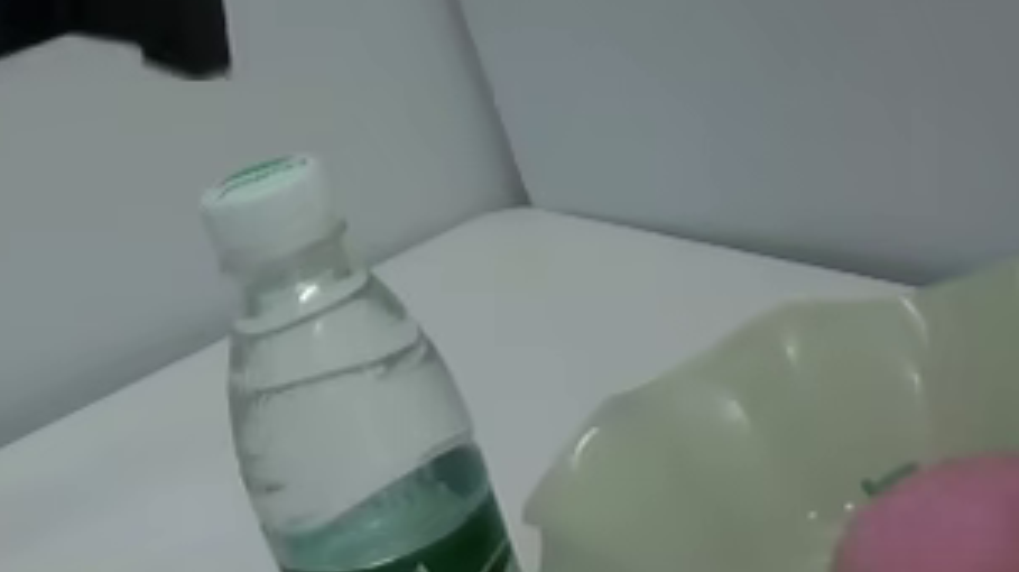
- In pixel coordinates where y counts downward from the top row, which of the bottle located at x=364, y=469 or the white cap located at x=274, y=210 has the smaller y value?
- The white cap.
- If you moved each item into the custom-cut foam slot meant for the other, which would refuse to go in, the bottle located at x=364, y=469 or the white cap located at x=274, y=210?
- The bottle.
